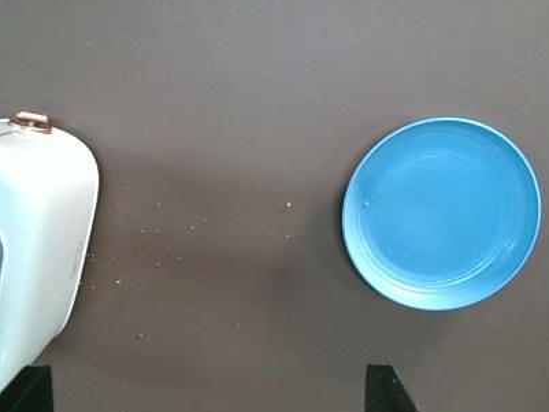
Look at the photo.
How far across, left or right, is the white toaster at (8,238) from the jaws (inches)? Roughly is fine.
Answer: left by 6 inches
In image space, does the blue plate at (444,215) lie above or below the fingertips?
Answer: above
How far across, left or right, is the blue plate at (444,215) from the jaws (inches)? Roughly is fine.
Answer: right by 9 inches
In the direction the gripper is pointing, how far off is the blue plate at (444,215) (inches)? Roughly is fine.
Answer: around 15 inches
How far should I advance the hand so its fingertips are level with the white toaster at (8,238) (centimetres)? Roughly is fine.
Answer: around 22 centimetres
